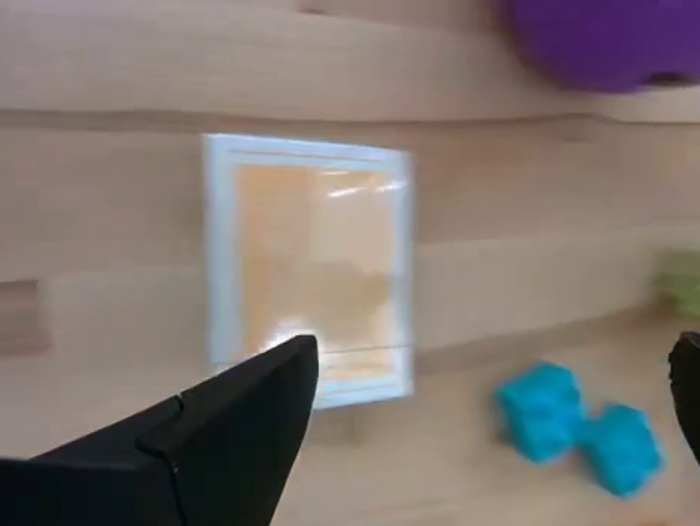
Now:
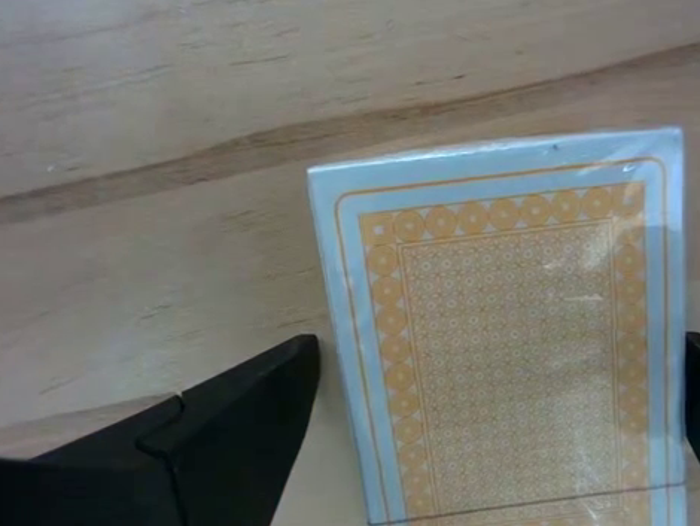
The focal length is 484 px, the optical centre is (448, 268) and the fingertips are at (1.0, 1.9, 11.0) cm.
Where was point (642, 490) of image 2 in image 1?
[386, 348]
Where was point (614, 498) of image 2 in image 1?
[367, 352]
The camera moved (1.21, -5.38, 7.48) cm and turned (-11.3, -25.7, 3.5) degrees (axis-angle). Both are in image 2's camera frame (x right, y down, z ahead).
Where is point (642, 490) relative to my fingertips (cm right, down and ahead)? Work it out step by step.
Same point in image 1: (386, 348)
Lens distortion: small
Corrected for the turn = (386, 348) rotated by (11.3, 25.7, -3.5) degrees = (611, 249)
Disparity in y = 249 − 490 = -241 px
Pixels from centre = 249 − 268 = -19 px
Depth = (focal length × move down − pixels from centre × move ahead) ÷ disparity = (484 × (-5.38) − (-19) × 7.48) ÷ (-241) = (-2603.92 − (-142.12)) ÷ (-241) = -2461.8 ÷ (-241) = 10.2 cm
Right of the camera = (x − centre x) × depth ÷ focal length = (642 − 448) × 10.2 ÷ 484 = 4.1 cm
Down from the camera = (y − centre y) × depth ÷ focal length = (490 − 268) × 10.2 ÷ 484 = 4.7 cm
Offset = (right, down, depth) − fingertips = (4.1, 4.7, 10.2) − (1.0, 1.9, 11.0) = (3.1, 2.8, -0.8) cm
Is that point where the fingertips would close? no
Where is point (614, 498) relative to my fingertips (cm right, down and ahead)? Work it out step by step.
Same point in image 1: (367, 352)
Lens distortion: small
Corrected for the turn = (367, 352) rotated by (11.3, 25.7, -3.5) degrees = (591, 253)
Disparity in y = 253 − 498 = -245 px
Pixels from centre = 253 − 268 = -15 px
Depth = (focal length × move down − pixels from centre × move ahead) ÷ disparity = (484 × (-5.38) − (-15) × 7.48) ÷ (-245) = (-2603.92 − (-112.2)) ÷ (-245) = -2491.72 ÷ (-245) = 10.2 cm
Right of the camera = (x − centre x) × depth ÷ focal length = (614 − 448) × 10.2 ÷ 484 = 3.5 cm
Down from the camera = (y − centre y) × depth ÷ focal length = (498 − 268) × 10.2 ÷ 484 = 4.8 cm
Offset = (right, down, depth) − fingertips = (3.5, 4.8, 10.2) − (1.0, 1.9, 11.0) = (2.5, 2.9, -0.8) cm
Is that point where the fingertips would close? no
